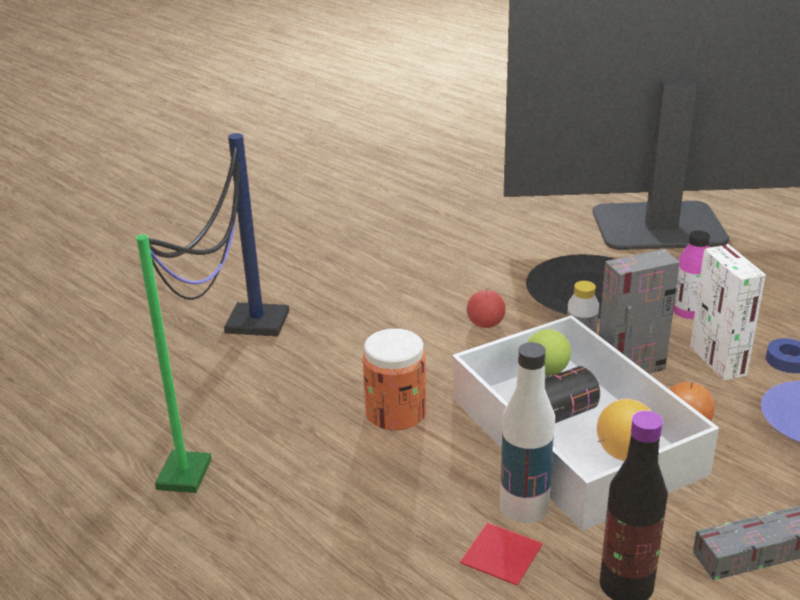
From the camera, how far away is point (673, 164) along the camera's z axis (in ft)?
5.797

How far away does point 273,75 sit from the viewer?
2638mm

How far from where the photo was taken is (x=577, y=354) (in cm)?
148.0

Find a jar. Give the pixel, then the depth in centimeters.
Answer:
(394, 379), 132.7 centimeters

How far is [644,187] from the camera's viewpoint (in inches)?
71.57

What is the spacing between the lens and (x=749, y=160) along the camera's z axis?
1795 millimetres

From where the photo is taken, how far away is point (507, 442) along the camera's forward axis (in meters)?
1.176

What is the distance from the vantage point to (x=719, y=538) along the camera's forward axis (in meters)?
1.143

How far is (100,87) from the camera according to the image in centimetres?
259.5

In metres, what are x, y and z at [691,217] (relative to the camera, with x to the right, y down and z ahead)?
(0.535, -0.152, 1.870)

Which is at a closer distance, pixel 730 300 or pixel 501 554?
pixel 501 554

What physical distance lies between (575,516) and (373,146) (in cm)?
119.8

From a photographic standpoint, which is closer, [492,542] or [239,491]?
[492,542]

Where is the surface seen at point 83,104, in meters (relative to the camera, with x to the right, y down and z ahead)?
(-0.774, -0.478, 2.492)

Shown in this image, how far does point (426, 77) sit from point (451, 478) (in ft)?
4.997

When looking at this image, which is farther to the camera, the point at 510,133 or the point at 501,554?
the point at 510,133

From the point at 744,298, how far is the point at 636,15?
540mm

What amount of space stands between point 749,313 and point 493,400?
0.386 m
